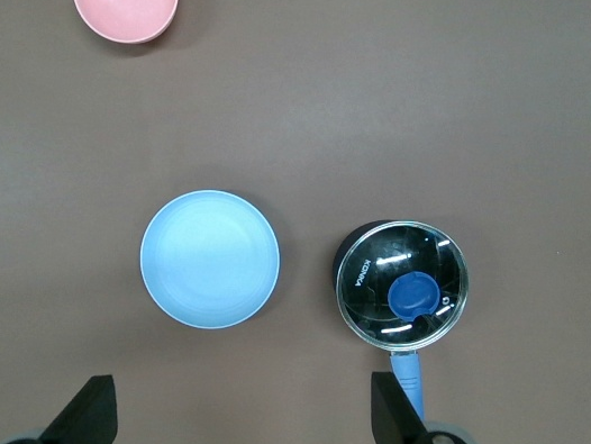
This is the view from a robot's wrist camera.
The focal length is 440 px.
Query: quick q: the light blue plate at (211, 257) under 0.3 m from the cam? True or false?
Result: False
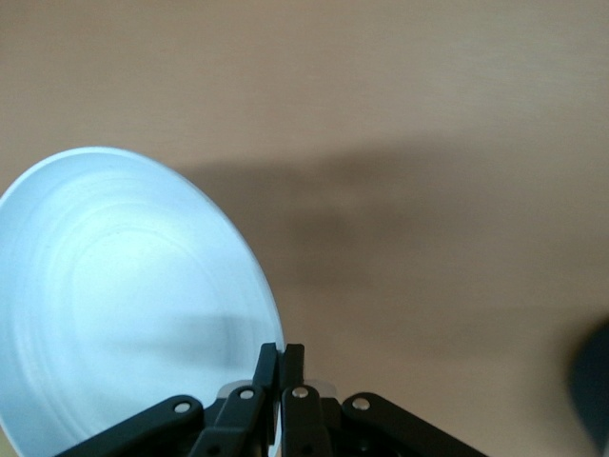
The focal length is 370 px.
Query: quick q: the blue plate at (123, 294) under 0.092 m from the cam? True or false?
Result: False
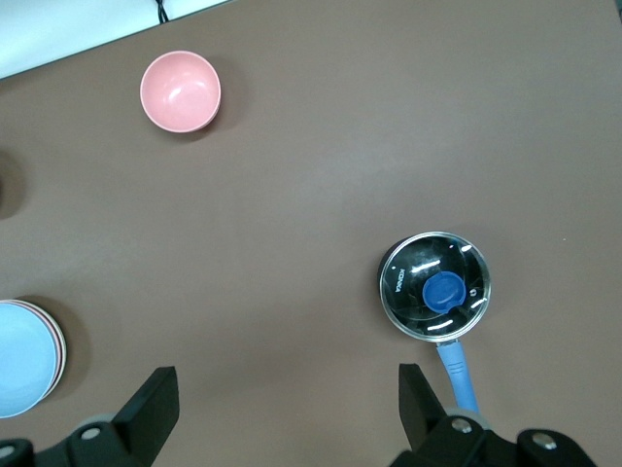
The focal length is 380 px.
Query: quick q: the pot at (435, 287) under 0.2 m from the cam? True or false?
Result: False
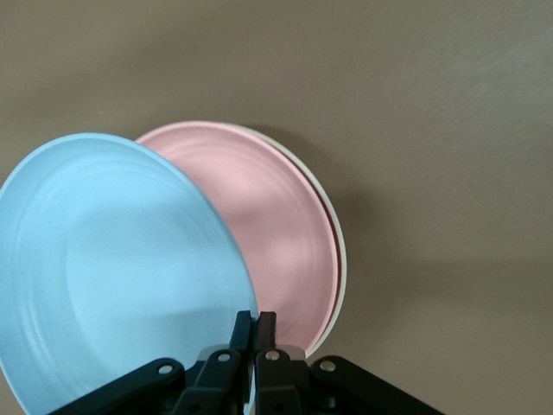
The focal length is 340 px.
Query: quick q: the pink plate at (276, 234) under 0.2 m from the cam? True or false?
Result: False
